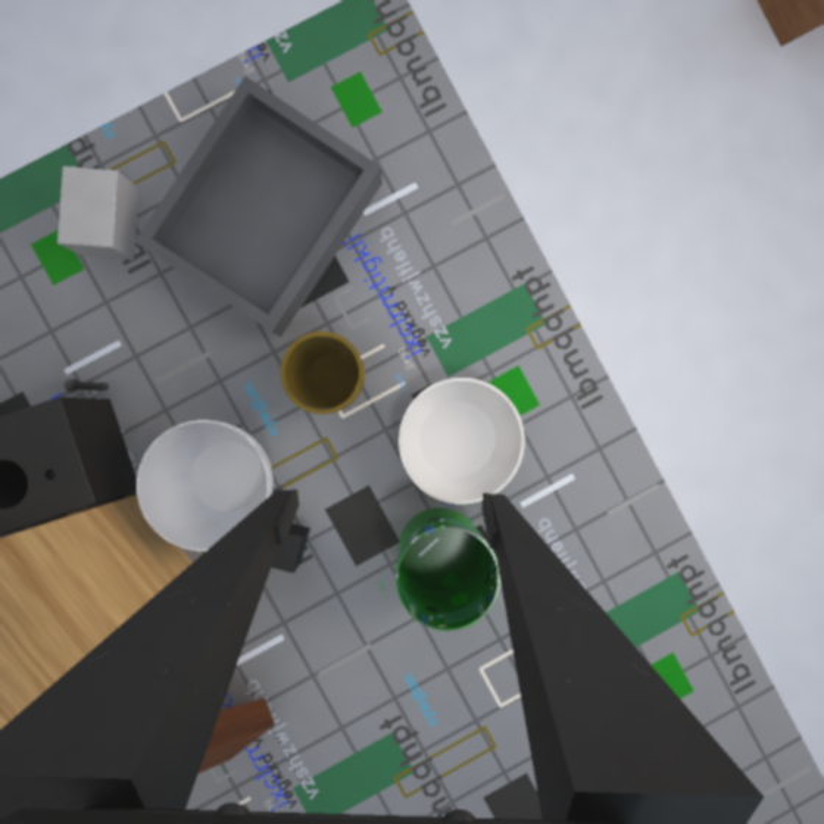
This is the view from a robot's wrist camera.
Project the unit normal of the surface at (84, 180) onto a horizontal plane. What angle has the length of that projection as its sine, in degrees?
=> 0°
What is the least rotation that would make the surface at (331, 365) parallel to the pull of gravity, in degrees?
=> 90°
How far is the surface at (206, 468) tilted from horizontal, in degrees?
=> 0°
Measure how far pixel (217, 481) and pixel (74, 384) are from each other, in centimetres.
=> 12.4 cm
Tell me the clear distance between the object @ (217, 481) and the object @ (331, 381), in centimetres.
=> 3.7 cm
